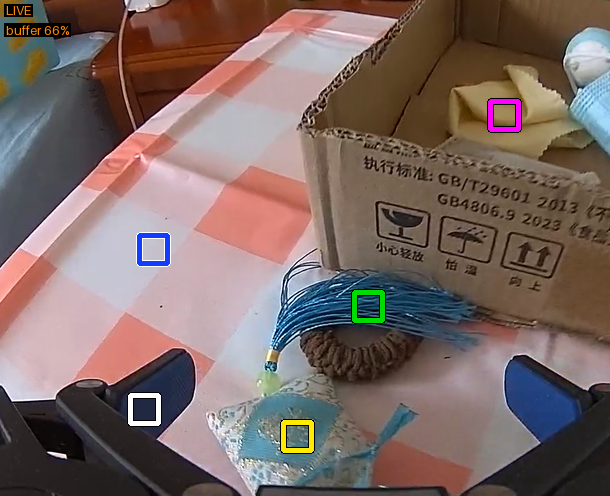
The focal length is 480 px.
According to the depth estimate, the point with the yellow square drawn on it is 6.0 in from the camera.
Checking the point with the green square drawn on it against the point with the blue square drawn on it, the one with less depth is the point with the green square drawn on it.
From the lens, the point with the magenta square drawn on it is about 9.1 in away.
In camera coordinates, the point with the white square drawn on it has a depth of 4.1 in.
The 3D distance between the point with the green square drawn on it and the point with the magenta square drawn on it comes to 5.2 in.
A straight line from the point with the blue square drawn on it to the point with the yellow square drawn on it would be 5.3 in long.
